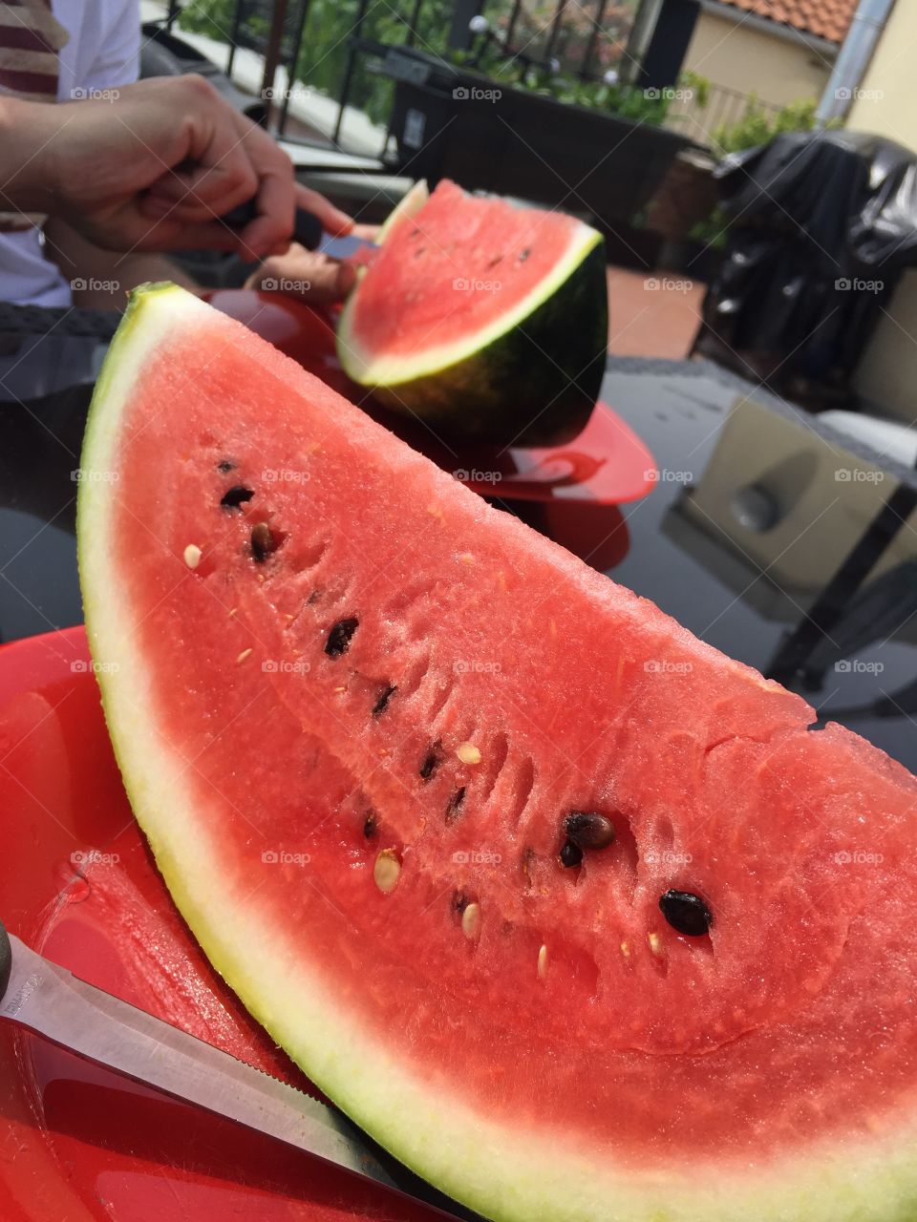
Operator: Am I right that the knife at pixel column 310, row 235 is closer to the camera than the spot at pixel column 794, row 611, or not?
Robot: no
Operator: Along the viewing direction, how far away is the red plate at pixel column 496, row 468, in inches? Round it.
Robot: It's about 22 in away.
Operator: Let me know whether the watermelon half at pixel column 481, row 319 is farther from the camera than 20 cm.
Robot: yes
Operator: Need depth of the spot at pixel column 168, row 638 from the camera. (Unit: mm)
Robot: Estimated at 341 mm.
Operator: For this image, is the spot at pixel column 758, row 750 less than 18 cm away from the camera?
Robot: no
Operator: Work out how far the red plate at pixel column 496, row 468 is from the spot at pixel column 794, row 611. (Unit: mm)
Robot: I'd say 176 mm.
